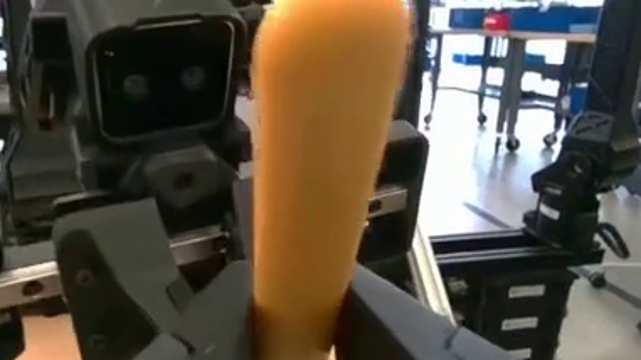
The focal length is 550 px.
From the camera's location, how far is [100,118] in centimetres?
15.6

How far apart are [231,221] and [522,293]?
0.576m

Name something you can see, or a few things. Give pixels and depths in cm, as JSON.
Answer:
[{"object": "yellow-orange handle", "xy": [317, 179], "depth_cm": 6.7}]

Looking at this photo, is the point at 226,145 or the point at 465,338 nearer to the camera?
the point at 465,338

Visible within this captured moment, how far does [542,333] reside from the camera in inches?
27.47

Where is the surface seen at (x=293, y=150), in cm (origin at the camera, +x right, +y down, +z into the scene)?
(-0.3, -0.3, 6.5)

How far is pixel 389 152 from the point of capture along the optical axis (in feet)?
0.637

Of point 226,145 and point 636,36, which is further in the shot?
point 636,36

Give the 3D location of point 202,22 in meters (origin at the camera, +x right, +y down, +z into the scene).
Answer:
(-0.033, -0.044, 0.150)

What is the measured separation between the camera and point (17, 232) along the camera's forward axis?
19.04 inches

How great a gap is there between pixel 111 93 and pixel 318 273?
10.4cm

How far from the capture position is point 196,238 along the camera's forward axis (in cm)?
16.6

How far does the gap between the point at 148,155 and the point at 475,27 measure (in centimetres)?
499.4

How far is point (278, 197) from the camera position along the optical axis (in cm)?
7.0

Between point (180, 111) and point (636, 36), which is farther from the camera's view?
point (636, 36)

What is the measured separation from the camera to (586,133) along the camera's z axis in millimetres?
646

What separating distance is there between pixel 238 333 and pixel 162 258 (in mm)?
66

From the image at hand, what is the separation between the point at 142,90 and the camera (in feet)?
0.514
